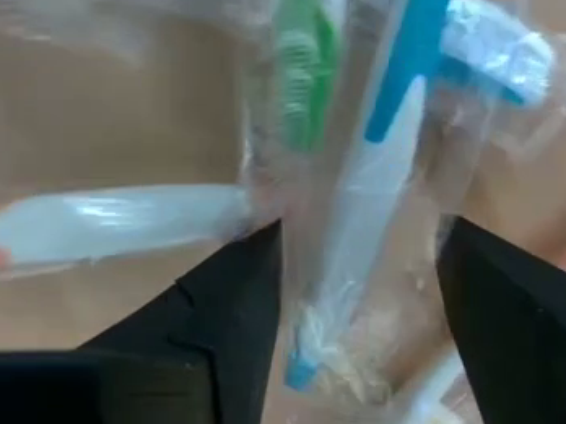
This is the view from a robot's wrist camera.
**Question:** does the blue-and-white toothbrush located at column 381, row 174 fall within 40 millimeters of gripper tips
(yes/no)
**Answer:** Yes

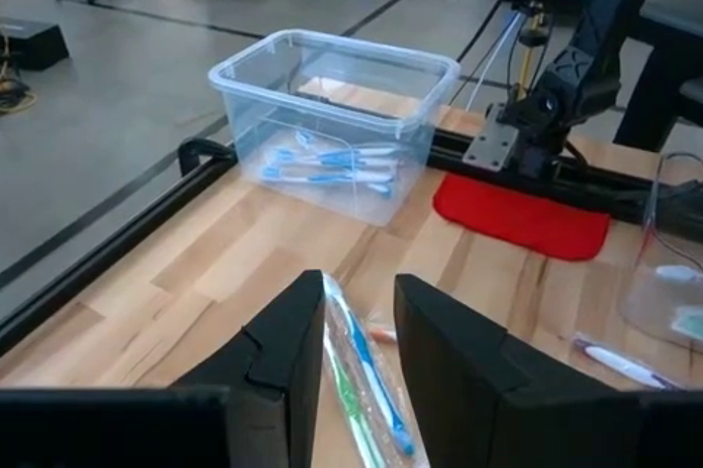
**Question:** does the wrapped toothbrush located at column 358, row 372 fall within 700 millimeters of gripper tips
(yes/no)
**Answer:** Yes

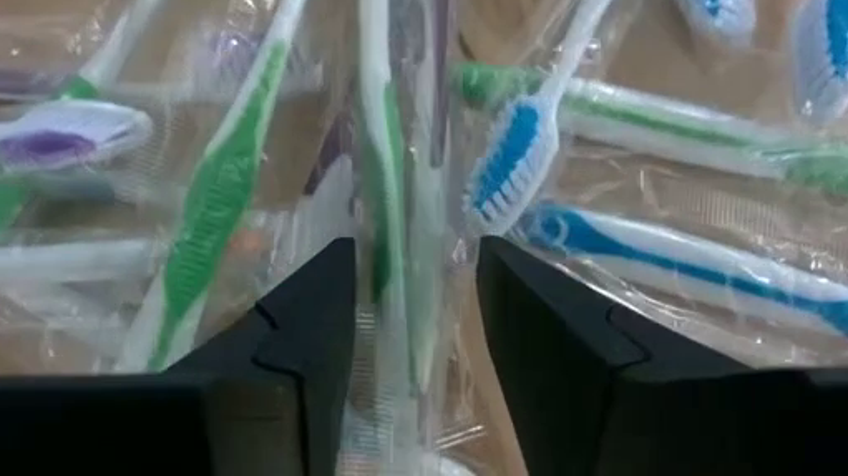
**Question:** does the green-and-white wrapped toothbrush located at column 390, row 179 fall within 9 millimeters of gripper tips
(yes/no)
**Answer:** No

